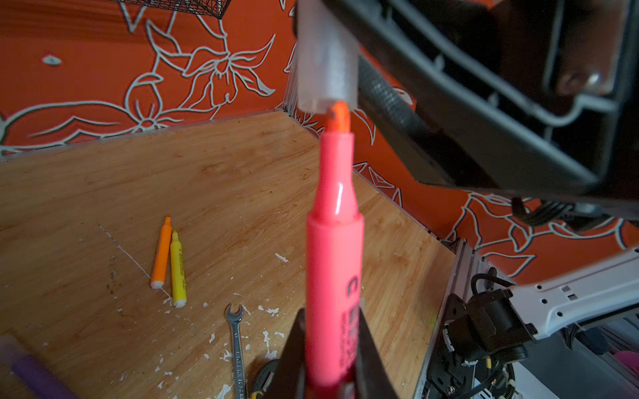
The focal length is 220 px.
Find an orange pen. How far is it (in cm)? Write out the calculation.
Location: (158, 276)
Edges: (156, 288), (169, 215)
Apparent span = √((169 − 156)² + (288 − 215)²) = 74 px
True span ≈ 11.8 cm
Distance from the camera = focal length × true span ÷ apparent span = 220 × 11.8 ÷ 74 = 35.1 cm
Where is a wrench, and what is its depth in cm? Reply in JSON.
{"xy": [234, 318], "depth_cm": 33.1}
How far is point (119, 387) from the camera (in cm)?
25.0
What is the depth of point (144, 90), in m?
0.492
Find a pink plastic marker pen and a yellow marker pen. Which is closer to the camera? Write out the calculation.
Pink plastic marker pen: at (335, 219), depth ≈ 5.4 cm
Yellow marker pen: at (178, 279), depth ≈ 33.0 cm
Depths: 5.4 < 33.0
Closer: pink plastic marker pen
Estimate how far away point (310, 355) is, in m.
0.063
